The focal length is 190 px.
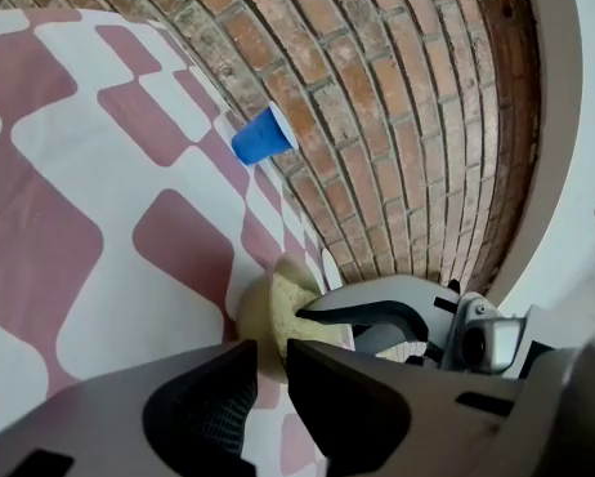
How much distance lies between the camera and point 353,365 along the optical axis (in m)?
0.066

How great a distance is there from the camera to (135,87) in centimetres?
11.6

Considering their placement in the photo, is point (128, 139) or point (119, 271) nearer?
point (119, 271)

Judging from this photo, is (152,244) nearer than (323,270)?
Yes

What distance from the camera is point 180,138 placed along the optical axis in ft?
0.522

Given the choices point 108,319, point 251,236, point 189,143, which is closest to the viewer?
point 108,319

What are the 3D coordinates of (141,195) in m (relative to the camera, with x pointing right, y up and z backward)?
(-0.102, 0.030, -0.103)

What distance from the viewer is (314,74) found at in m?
0.287

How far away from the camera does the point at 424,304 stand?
117 millimetres

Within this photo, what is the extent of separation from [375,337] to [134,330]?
2.477ft

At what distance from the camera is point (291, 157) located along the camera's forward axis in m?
0.396

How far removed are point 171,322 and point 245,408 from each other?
0.210 feet

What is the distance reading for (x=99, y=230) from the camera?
0.072 meters

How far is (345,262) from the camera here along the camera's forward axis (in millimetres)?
650

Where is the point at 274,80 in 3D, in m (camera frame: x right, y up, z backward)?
(-0.032, 0.278, -0.289)

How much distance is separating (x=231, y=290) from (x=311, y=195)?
0.352 meters

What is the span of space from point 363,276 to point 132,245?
0.731m

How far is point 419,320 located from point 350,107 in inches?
14.52

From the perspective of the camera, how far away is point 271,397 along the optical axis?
0.478 feet

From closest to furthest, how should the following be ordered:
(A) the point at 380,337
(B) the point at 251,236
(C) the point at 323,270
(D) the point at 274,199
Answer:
(B) the point at 251,236 < (D) the point at 274,199 < (C) the point at 323,270 < (A) the point at 380,337

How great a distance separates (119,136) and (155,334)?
13.7 cm

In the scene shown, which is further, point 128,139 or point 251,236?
point 251,236

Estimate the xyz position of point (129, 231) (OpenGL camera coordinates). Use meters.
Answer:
(-0.097, 0.005, -0.089)
